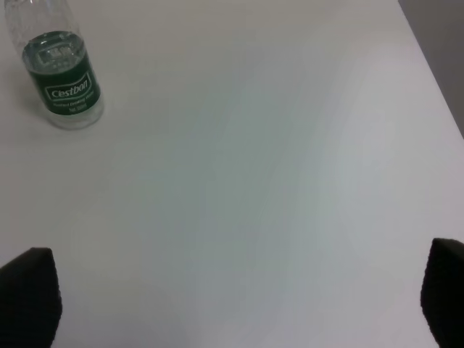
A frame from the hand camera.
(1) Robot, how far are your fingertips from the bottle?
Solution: About 0.293 metres
